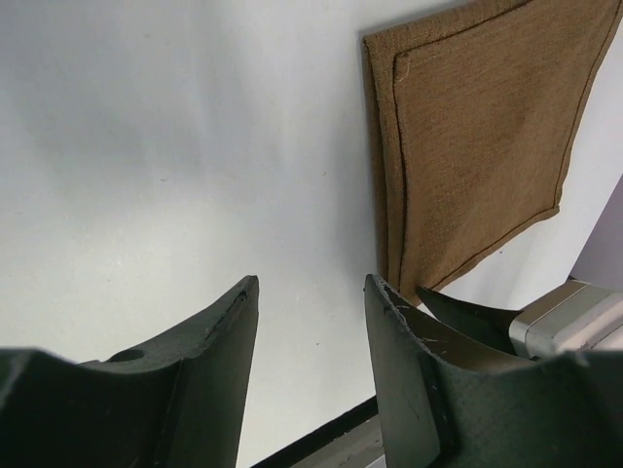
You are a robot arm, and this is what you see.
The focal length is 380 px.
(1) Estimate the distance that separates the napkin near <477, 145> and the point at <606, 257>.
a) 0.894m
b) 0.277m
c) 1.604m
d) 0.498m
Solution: d)
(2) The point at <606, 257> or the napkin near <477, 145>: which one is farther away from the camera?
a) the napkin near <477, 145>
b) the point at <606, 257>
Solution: b)
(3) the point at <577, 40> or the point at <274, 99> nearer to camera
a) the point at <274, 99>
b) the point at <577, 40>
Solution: a)
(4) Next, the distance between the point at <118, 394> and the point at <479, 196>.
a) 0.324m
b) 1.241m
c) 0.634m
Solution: a)
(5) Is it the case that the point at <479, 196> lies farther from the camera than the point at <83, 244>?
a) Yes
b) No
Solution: a)
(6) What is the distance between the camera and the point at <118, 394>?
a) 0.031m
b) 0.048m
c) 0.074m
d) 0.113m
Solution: b)
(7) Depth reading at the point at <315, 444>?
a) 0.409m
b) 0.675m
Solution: a)
